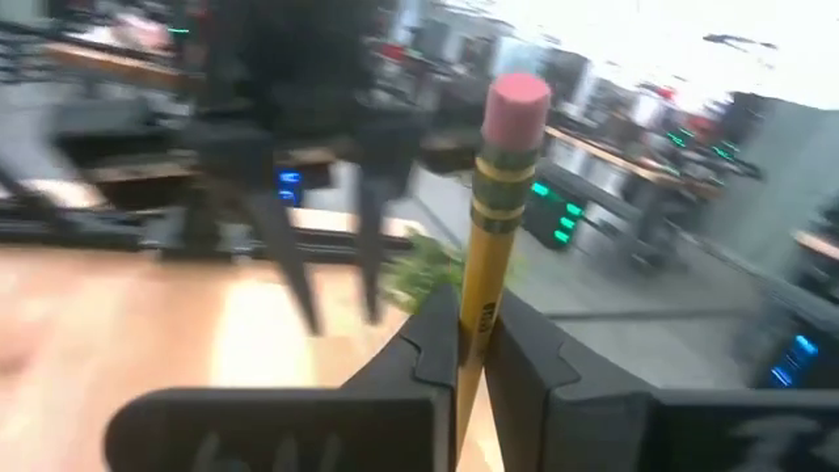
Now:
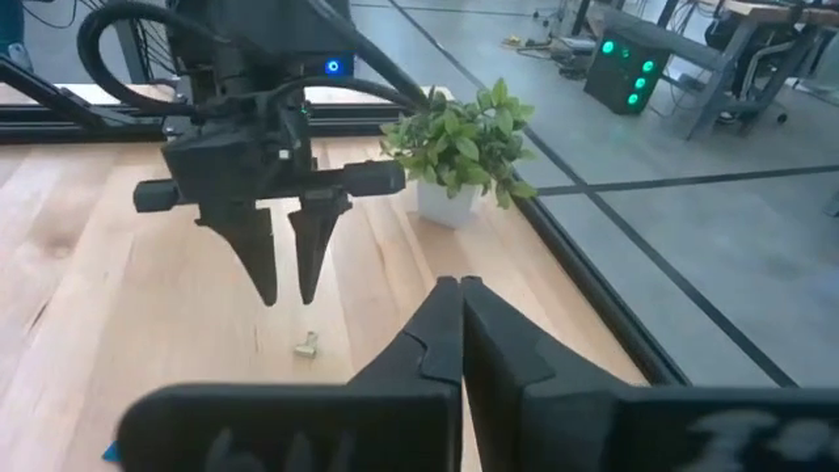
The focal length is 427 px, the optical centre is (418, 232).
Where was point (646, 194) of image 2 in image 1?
[579, 327]
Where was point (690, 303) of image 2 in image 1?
hidden
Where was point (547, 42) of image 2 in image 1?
hidden
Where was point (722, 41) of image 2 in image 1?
[631, 196]
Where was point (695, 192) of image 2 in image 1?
[621, 327]
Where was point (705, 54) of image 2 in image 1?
[620, 206]
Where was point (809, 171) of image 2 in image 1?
[710, 315]
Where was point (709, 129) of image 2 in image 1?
[627, 270]
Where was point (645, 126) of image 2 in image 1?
[574, 263]
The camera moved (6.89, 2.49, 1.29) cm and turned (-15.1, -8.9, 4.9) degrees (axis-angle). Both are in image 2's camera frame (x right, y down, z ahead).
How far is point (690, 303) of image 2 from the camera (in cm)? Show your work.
Match in image 1: hidden, so can't triangulate
Depth ≈ 168.7 cm
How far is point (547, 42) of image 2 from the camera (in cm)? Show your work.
Match in image 1: hidden, so can't triangulate
Depth ≈ 440.2 cm
